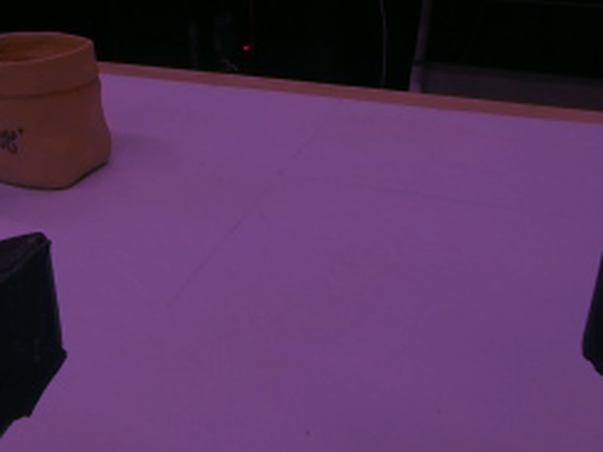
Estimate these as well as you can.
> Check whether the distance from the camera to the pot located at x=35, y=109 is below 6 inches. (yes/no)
No
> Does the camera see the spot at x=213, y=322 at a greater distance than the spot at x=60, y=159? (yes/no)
No
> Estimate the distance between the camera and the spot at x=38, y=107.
Approx. 11.4 inches
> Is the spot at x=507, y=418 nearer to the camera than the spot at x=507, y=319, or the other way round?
The spot at x=507, y=418
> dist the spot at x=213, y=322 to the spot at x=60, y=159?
Approx. 6.1 inches
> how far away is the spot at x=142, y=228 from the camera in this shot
Approx. 11.0 inches
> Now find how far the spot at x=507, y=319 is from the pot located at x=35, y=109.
Approx. 10.3 inches
